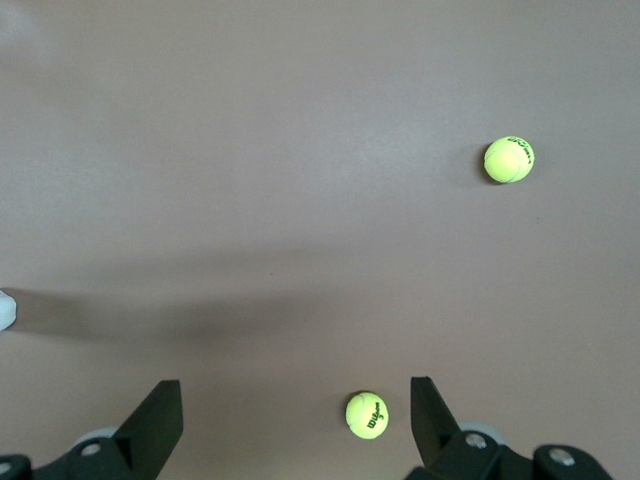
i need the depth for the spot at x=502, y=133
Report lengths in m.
0.594 m
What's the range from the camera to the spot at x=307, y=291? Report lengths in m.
0.635 m
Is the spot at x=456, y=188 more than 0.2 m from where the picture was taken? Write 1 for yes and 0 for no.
1
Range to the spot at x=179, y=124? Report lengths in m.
0.610 m
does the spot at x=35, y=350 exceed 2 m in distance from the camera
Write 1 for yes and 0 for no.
0
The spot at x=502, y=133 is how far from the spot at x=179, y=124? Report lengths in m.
0.501 m
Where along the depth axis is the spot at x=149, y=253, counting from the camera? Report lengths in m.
0.636 m
